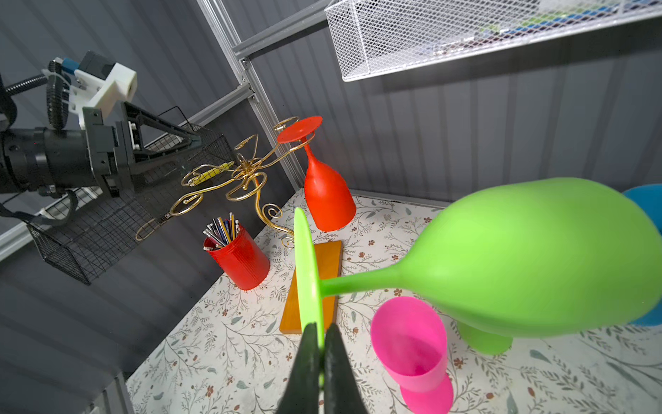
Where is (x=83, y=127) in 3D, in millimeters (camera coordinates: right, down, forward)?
(-251, -75, 231)

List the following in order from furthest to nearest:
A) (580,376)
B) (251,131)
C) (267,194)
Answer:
(267,194) > (251,131) > (580,376)

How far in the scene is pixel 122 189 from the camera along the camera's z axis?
24.7 centimetres

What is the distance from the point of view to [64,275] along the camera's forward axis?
0.497 meters

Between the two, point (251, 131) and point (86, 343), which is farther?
point (251, 131)

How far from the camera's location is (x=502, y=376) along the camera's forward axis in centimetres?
35.5

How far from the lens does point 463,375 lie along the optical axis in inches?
14.56

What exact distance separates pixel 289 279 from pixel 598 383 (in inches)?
21.24

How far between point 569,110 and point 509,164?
0.124 metres

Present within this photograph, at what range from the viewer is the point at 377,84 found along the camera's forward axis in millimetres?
536

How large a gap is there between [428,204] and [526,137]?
240 millimetres

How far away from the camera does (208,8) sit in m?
0.615

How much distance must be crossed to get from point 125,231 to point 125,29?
0.433 m

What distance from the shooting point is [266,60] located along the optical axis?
0.668m

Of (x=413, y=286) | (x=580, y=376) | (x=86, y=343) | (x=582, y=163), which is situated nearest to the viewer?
(x=413, y=286)

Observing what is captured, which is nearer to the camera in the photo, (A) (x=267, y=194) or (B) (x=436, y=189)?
(B) (x=436, y=189)

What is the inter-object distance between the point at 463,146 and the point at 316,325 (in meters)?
0.548

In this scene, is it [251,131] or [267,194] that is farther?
[267,194]

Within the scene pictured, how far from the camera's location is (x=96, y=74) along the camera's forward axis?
24.7cm

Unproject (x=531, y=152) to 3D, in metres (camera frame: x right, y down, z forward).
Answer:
(0.374, -0.097, 0.459)

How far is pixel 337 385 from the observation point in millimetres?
65

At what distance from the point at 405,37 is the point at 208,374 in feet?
2.312

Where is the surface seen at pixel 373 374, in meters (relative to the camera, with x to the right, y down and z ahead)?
(0.071, 0.262, 0.410)
